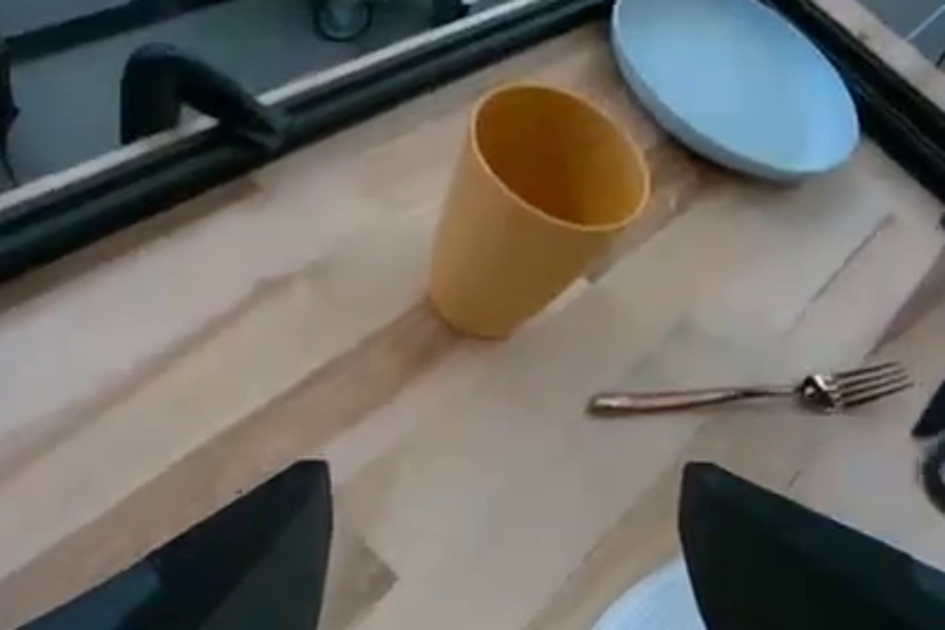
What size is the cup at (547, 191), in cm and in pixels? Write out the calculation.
Physical span ≈ 11.2 cm
Edges: (501, 337), (578, 97)
Span in pixels = √((578 - 501)² + (337 - 97)²) = 252 px
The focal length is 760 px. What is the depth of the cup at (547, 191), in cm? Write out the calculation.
Depth = focal length × physical span / span in pixels = 760 × 11.2 / 252 = 33.8 cm
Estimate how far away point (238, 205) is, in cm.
36.8
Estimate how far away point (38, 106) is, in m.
1.315
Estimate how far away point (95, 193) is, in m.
0.330
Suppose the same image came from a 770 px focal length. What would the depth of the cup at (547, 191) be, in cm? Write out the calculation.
Depth = focal length × physical span / span in pixels = 770 × 11.2 / 252 = 34.2 cm
